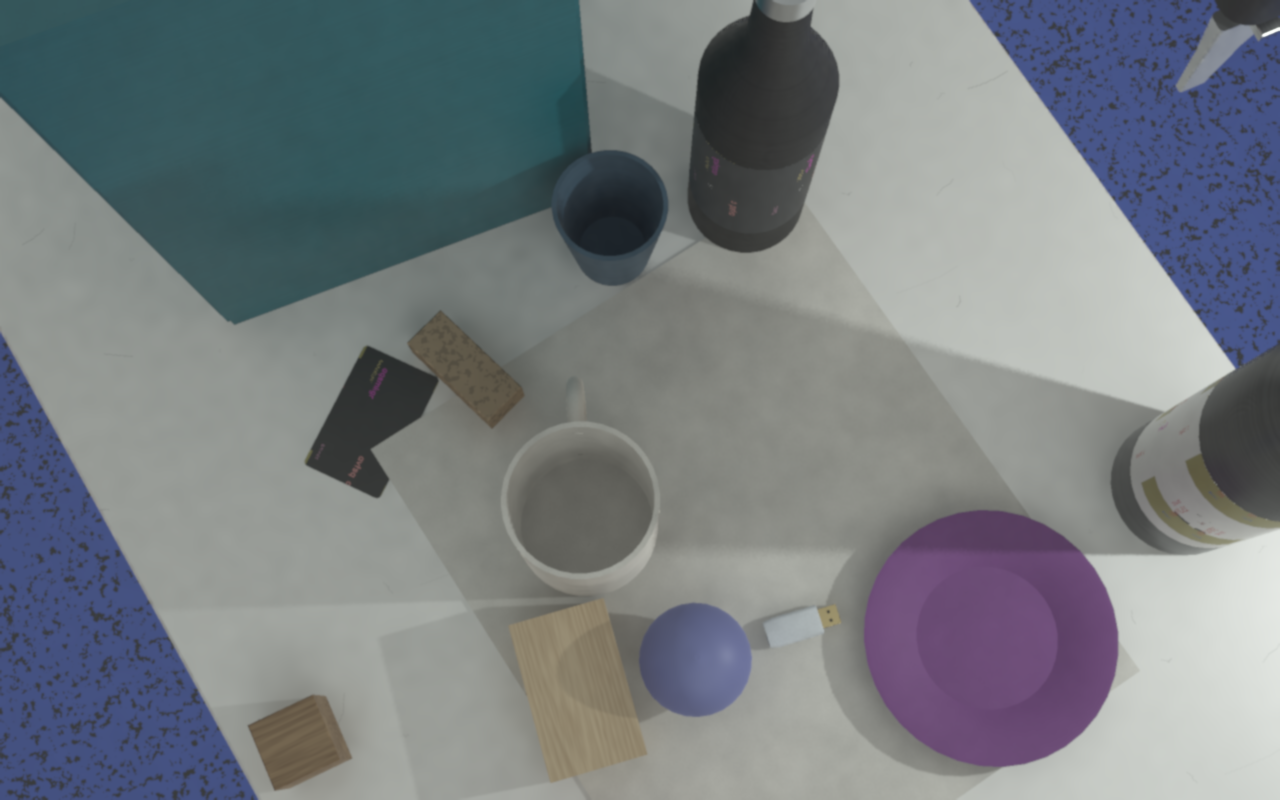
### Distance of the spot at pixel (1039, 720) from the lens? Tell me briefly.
The spot at pixel (1039, 720) has a depth from the camera of 0.92 m.

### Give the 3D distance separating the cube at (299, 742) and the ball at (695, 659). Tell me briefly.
The distance of the cube at (299, 742) from the ball at (695, 659) is about 0.24 m.

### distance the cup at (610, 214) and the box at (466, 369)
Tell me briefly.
From the cup at (610, 214) to the box at (466, 369) it is 0.14 m.

